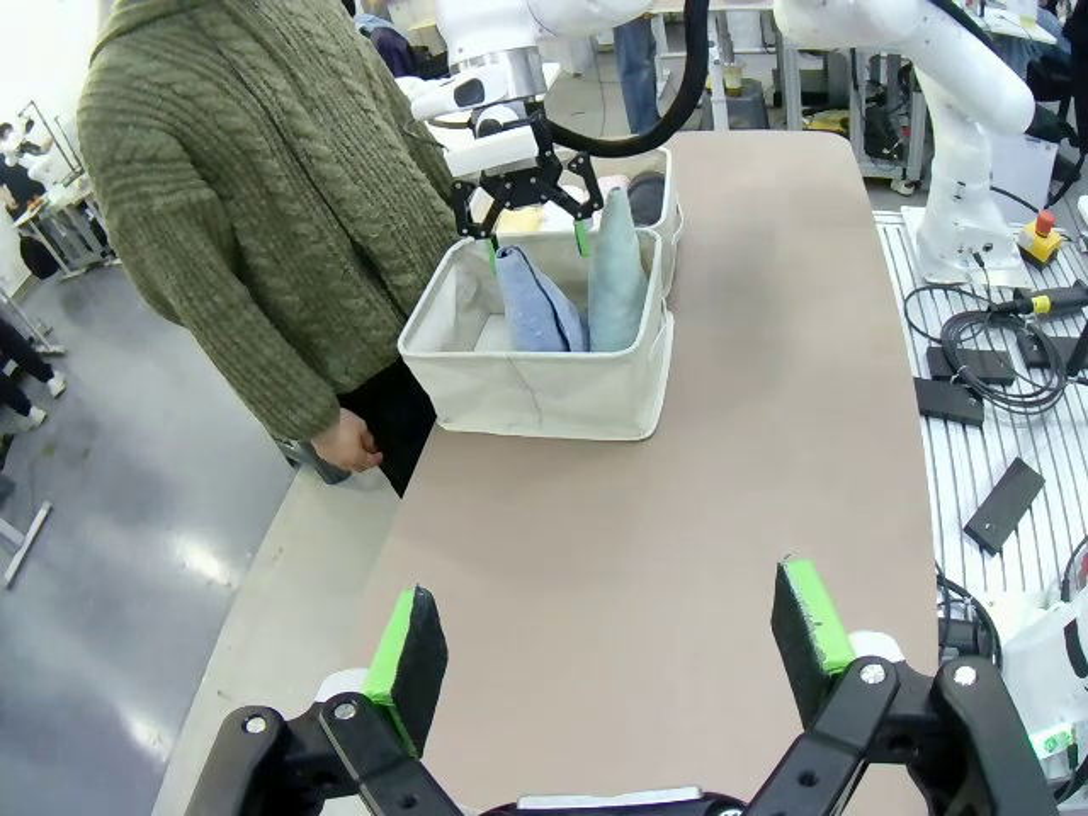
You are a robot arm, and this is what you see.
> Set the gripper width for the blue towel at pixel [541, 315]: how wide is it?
6.3 centimeters.
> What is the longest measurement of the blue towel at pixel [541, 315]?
10.2 centimeters.
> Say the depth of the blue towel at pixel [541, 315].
63.6 centimeters.
